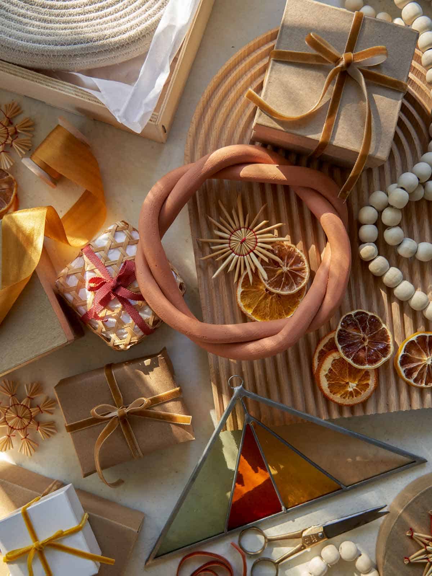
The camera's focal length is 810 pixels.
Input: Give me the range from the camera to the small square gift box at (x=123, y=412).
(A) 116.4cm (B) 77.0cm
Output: B
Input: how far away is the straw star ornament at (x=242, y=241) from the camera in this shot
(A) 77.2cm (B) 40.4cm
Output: A
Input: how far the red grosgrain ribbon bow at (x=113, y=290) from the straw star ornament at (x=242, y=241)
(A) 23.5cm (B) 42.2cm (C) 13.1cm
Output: C
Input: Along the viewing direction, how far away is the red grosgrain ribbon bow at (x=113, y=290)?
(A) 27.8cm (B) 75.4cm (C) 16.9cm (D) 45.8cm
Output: B
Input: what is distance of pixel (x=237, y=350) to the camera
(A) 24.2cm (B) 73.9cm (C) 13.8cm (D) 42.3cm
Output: B
